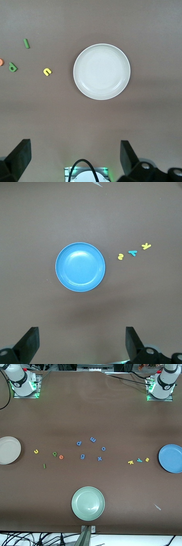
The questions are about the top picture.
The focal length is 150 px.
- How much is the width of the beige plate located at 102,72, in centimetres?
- 19.8 centimetres.
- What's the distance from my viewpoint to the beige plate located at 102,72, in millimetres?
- 547 millimetres.
